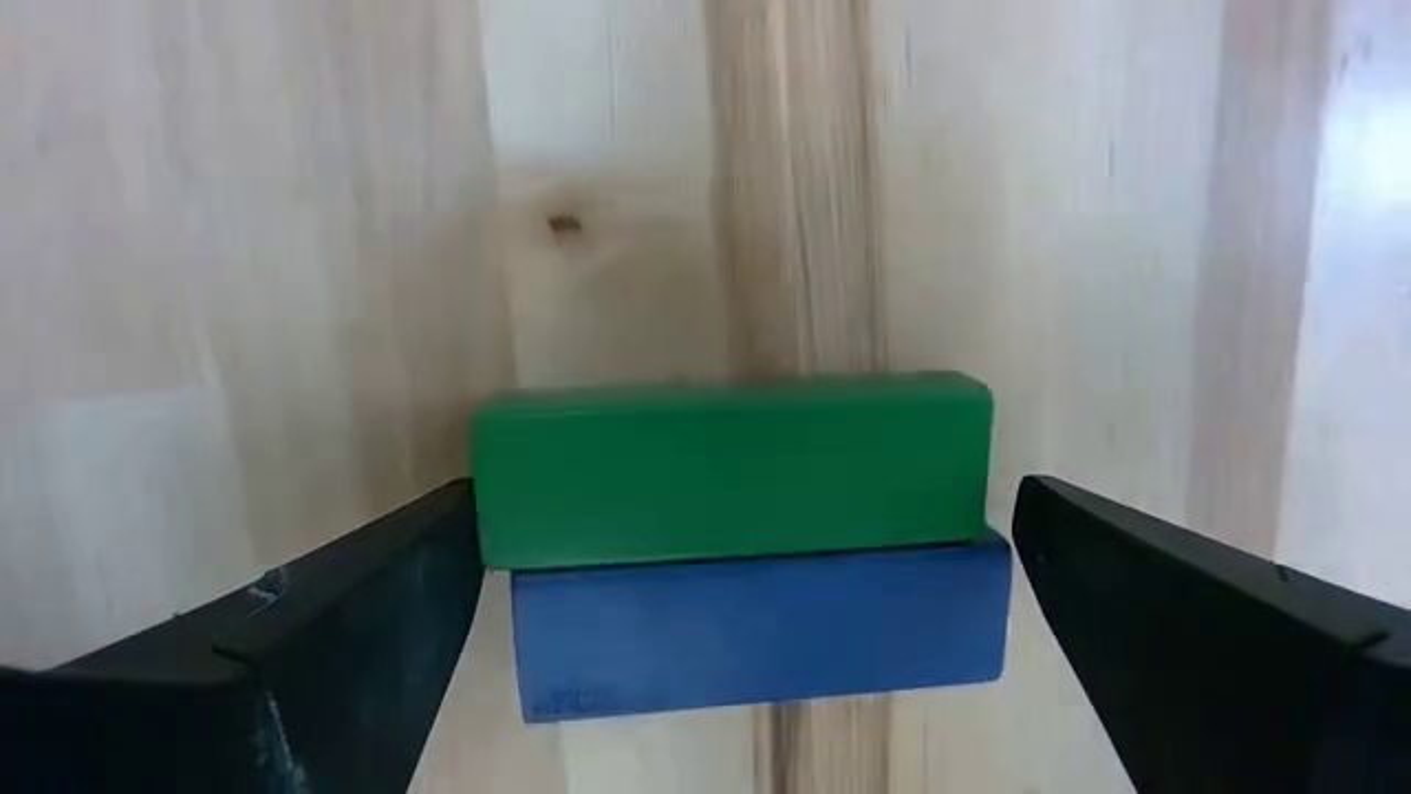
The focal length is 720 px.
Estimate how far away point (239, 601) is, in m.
0.068
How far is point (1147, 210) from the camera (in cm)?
11.6
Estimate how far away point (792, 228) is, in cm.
11.1
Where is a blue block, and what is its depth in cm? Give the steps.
Position in the image: (684, 636)
Endpoints: (517, 648), (1007, 606)
Size in the image = √((1007 - 517)² + (648 - 606)²) = 492 px
Real size ≈ 7.3 cm
Depth = focal length · real size / size in the image = 720 · 7.3 / 492 = 10.7 cm
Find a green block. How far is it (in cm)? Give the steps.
Position in the image: (649, 473)
Endpoints: (474, 484), (985, 455)
Size in the image = √((985 - 474)² + (484 - 455)²) = 512 px
Real size ≈ 7.2 cm
Depth = focal length · real size / size in the image = 720 · 7.2 / 512 = 10.1 cm
